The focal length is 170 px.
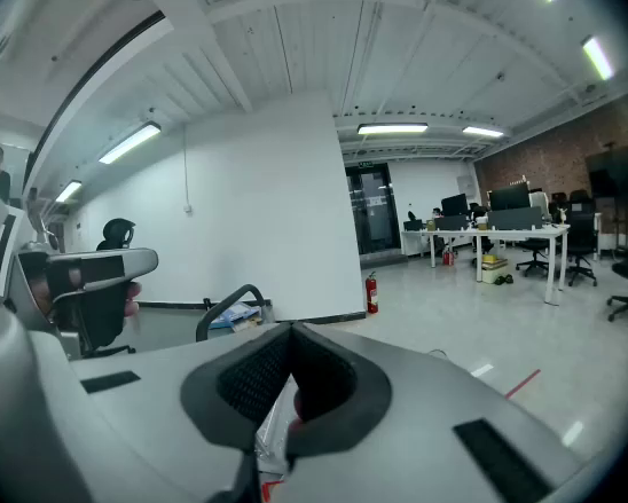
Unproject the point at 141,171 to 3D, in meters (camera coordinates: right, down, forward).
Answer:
(-2.497, -1.133, 1.666)

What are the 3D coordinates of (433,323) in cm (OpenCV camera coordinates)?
(117.2, 71.5, 148.9)

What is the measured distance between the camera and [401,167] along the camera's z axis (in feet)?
13.006

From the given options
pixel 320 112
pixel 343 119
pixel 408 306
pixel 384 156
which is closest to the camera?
pixel 320 112

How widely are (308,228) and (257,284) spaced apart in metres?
0.831

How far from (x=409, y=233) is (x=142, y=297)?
5281 millimetres

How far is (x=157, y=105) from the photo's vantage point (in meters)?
1.117

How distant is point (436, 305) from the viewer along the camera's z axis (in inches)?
70.85

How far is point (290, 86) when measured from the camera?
4.929ft

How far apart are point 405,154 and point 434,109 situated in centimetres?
164.9

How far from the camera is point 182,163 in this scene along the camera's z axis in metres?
1.665

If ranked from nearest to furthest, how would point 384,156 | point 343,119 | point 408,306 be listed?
point 408,306 → point 343,119 → point 384,156

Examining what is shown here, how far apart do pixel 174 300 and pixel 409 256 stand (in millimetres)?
4953

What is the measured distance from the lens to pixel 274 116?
1628 mm

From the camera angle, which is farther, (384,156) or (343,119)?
(384,156)

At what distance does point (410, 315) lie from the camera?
1739 millimetres

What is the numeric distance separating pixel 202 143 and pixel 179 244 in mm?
1294

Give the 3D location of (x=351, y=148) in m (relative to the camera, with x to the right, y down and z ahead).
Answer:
(0.775, -2.038, 3.100)

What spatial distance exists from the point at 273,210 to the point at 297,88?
154.1 cm

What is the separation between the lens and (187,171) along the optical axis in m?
1.678

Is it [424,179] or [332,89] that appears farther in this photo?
[424,179]

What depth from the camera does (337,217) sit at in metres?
1.777

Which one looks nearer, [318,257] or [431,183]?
[318,257]
